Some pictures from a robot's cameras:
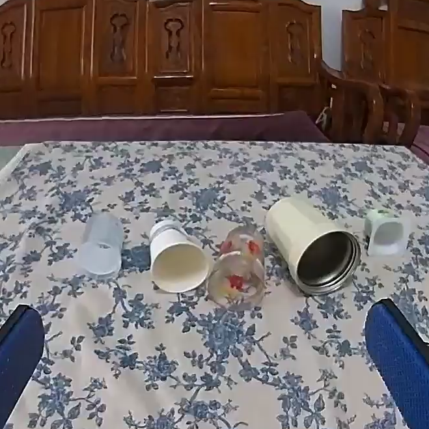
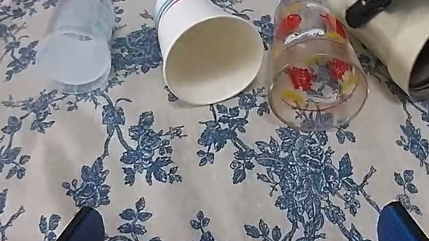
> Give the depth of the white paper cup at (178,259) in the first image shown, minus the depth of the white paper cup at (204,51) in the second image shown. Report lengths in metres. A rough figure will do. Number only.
0.25
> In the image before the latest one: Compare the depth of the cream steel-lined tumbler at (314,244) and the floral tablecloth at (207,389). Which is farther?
cream steel-lined tumbler
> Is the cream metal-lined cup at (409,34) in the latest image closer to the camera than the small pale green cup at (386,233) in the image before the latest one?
Yes
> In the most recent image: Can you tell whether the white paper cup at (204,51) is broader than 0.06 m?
Yes
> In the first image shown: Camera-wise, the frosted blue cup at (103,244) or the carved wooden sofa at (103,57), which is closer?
frosted blue cup
